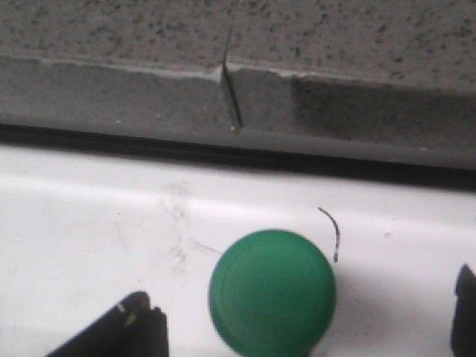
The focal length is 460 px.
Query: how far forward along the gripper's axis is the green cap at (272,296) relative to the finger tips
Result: Looks like 0.020 meters.
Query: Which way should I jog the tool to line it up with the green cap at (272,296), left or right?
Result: Pretty sure it's left.
